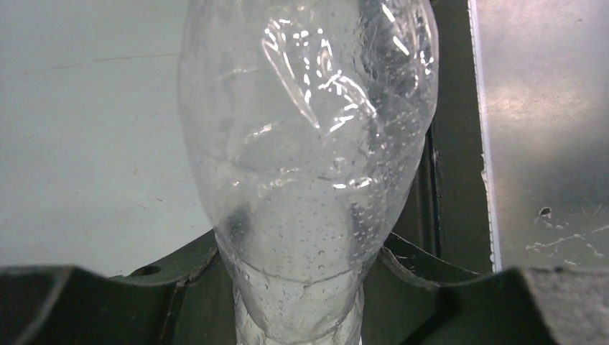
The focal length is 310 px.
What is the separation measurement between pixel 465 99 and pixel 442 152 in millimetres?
66

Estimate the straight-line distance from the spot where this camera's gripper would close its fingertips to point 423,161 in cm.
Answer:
22.7

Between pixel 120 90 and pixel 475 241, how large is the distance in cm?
40.3

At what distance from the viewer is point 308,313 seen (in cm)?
8.3

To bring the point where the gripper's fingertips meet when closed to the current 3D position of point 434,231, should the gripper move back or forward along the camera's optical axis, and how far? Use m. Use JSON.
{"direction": "forward", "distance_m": 0.177}

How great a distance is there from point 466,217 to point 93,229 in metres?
0.380

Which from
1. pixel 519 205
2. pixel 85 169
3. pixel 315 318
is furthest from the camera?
pixel 519 205

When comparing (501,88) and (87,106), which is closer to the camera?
(87,106)

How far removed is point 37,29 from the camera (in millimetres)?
310

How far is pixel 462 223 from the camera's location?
1.078ft

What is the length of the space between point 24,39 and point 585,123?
24.17 inches

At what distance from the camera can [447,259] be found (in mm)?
323

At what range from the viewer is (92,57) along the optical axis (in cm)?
31.3

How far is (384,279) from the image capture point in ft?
0.271

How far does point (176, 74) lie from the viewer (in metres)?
0.320

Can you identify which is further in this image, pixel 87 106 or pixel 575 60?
pixel 575 60

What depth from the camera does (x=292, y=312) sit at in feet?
0.271

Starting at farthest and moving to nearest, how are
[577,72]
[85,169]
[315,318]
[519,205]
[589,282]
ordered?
[577,72], [519,205], [85,169], [315,318], [589,282]

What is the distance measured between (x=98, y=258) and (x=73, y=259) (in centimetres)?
2.2

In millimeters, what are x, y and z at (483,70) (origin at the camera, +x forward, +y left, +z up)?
(348, -201, 116)

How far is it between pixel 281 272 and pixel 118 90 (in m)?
0.315

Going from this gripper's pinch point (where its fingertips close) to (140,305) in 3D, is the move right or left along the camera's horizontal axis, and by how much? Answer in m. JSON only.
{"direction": "left", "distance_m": 0.024}

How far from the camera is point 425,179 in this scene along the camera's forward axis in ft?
1.086

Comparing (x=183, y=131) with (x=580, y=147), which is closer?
(x=183, y=131)

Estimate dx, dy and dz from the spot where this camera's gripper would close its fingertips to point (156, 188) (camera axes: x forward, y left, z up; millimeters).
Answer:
(158, 147, 2)

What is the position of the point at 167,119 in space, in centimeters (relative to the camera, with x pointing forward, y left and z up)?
(31.4, 14.2, 5.5)

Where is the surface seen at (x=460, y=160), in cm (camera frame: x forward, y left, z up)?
(33.5, -16.8, 1.4)
